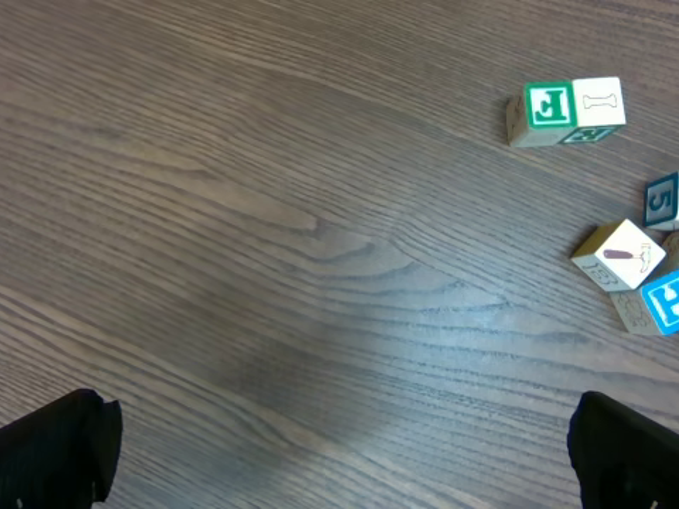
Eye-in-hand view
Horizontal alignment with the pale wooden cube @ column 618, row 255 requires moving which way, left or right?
right
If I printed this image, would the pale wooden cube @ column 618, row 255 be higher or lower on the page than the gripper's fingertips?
In the image, the pale wooden cube @ column 618, row 255 appears higher than the gripper's fingertips.
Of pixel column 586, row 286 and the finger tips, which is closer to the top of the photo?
Pixel column 586, row 286 is nearer the top of the photo than the finger tips.
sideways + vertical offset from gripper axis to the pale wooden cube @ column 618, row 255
It's 17 centimeters to the right and 4 centimeters down in the gripper's frame.
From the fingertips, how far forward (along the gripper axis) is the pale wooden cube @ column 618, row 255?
Looks like 17 centimeters.
